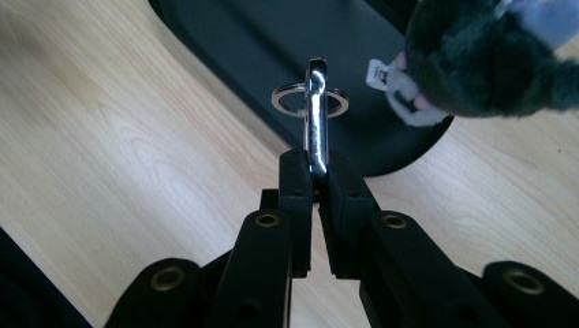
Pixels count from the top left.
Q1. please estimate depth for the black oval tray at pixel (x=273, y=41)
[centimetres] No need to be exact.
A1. 26 centimetres

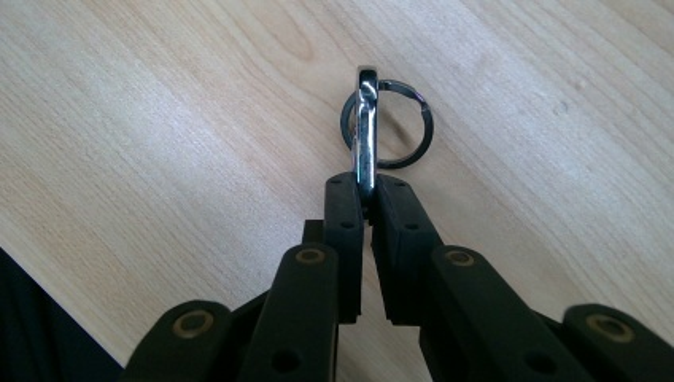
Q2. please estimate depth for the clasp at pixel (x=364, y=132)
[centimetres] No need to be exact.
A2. 9 centimetres

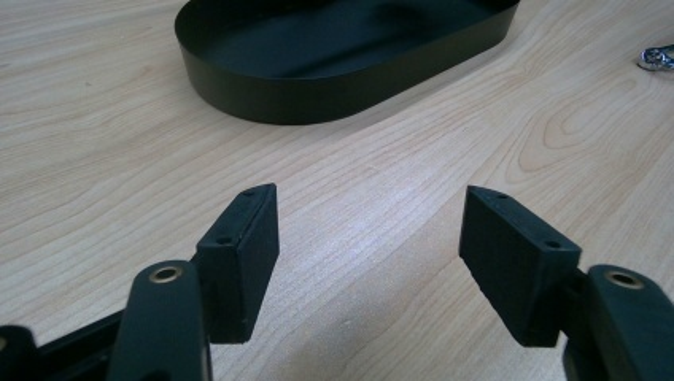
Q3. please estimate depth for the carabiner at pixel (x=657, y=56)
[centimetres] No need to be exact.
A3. 26 centimetres

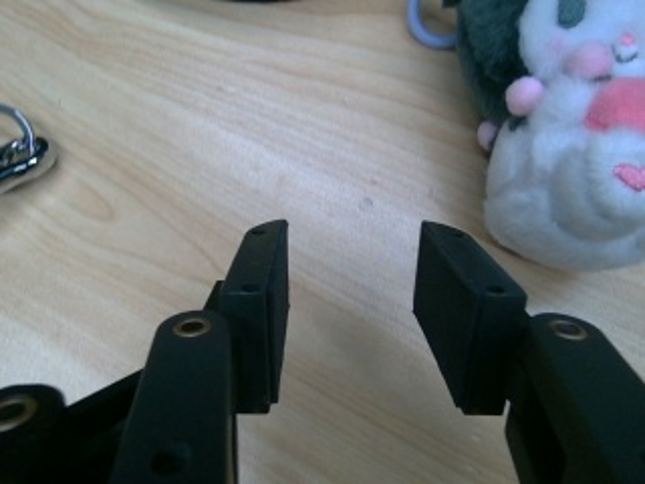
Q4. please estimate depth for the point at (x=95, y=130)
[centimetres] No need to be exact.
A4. 16 centimetres

